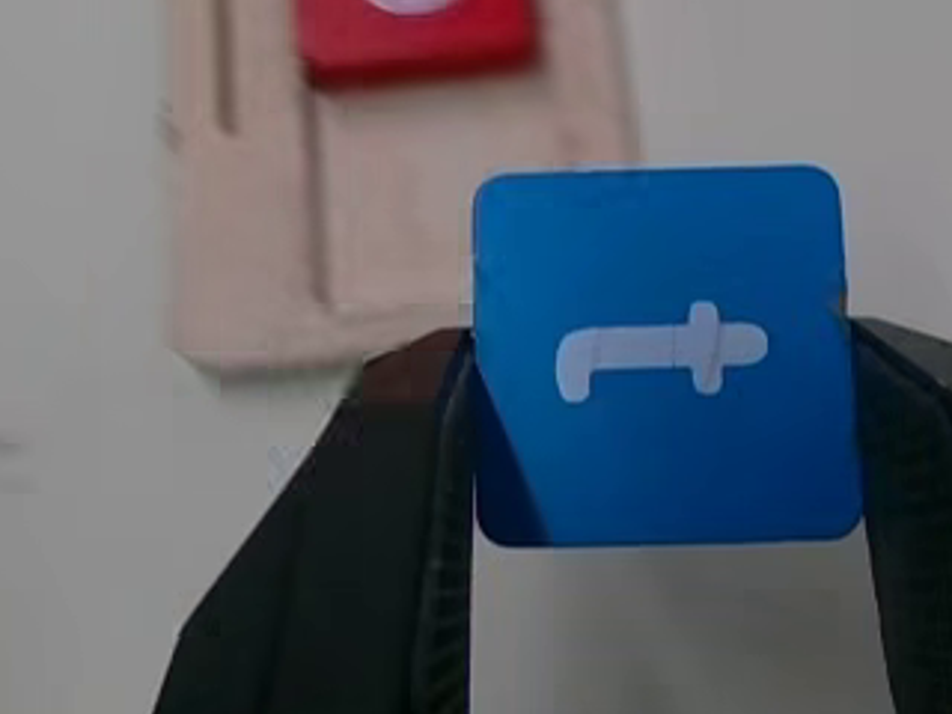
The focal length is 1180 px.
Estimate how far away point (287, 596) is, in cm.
6.6
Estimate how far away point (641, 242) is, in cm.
9.7
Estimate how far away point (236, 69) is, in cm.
15.6
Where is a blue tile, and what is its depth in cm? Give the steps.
Location: (661, 337)
Edge pixels: (476, 363), (848, 352)
Size in pixels = √((848 - 476)² + (363 - 352)²) = 372 px
Physical size ≈ 3.0 cm
Distance from the camera = focal length × physical size / size in pixels = 1180 × 3.0 / 372 = 9.5 cm
